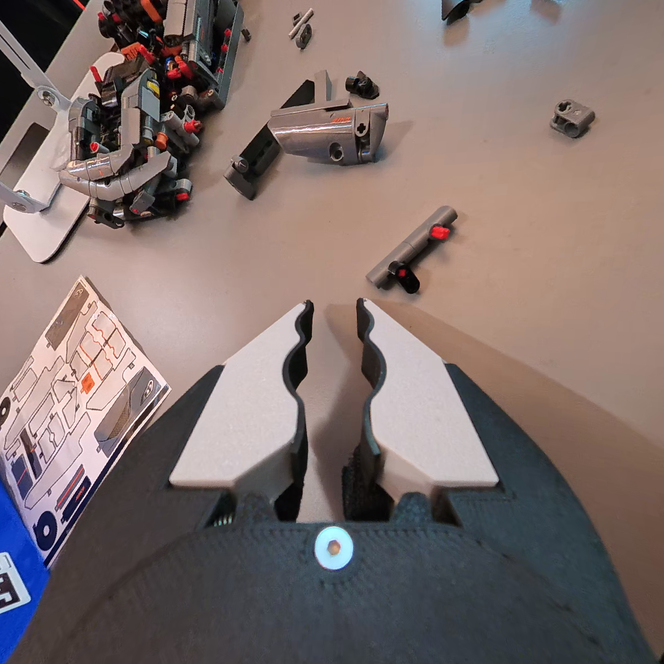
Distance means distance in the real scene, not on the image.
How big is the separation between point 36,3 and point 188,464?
1.305 metres

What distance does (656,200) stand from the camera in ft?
0.378

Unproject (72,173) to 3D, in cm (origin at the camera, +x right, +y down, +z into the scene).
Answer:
(-18.7, -11.3, 22.5)

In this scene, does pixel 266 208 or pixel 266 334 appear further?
pixel 266 208

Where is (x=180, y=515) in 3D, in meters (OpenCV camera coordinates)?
(-0.028, 0.034, 0.057)

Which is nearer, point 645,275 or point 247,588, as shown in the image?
point 247,588

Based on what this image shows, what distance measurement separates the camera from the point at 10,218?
35.2cm

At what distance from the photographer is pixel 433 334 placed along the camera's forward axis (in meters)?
0.137

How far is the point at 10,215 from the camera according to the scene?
1.163 ft

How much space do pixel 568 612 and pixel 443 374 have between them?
0.180 feet

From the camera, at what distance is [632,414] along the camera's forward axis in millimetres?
103

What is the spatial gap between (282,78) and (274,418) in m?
0.253

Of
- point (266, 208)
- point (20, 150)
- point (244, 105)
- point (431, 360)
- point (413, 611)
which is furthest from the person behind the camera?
point (20, 150)

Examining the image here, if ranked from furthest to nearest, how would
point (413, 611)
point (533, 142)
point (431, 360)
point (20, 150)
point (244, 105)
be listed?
point (20, 150) > point (244, 105) > point (533, 142) > point (431, 360) > point (413, 611)

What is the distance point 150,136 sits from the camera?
213mm

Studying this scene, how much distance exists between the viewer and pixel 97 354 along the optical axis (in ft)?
0.761

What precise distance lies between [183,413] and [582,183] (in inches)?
6.75

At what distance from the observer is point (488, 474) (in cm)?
6.3

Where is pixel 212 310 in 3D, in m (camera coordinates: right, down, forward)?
(-0.076, -0.013, 0.196)

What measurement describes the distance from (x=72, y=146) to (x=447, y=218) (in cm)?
26.9

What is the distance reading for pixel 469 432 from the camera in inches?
2.83

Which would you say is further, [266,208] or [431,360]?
[266,208]

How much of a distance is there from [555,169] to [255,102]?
20.7 cm
